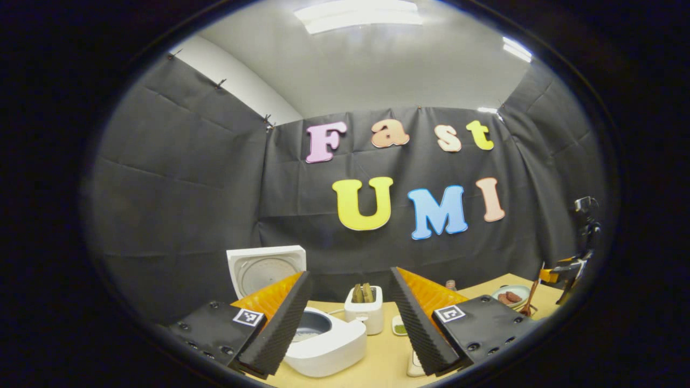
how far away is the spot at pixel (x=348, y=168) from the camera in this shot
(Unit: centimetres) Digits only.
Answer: 104.5
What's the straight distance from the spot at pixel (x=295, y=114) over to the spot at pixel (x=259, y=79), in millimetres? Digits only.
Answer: 1075
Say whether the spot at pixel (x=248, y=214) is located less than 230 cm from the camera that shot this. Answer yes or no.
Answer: yes
